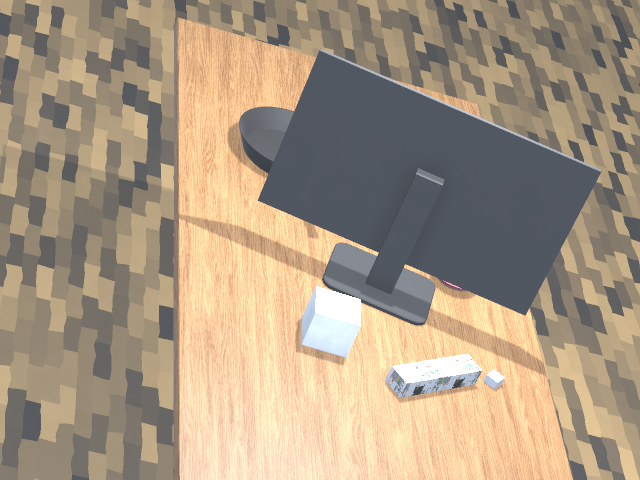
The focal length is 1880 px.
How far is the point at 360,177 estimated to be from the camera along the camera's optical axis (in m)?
3.602

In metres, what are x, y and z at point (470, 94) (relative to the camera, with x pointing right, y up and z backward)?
(0.500, 0.483, -6.227)

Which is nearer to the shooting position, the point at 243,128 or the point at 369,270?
the point at 369,270

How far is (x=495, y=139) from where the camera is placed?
3506mm

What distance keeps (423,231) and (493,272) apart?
15.9 cm

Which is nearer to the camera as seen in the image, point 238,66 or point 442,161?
point 442,161

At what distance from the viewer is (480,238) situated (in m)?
3.616

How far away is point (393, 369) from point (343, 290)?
0.842ft

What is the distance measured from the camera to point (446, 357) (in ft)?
11.585

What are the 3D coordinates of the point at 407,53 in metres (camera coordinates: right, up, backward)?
(0.294, 0.627, -6.307)

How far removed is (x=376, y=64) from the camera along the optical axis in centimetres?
616.0

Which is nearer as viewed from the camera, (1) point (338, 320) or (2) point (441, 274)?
(1) point (338, 320)

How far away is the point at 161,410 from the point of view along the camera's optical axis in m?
4.352

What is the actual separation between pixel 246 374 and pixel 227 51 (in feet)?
3.800

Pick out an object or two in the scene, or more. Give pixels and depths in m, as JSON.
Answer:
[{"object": "box", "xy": [433, 375], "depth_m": 3.469}]

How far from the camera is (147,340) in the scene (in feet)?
14.912

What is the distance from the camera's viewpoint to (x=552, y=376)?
504.5cm

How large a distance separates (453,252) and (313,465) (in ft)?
2.082
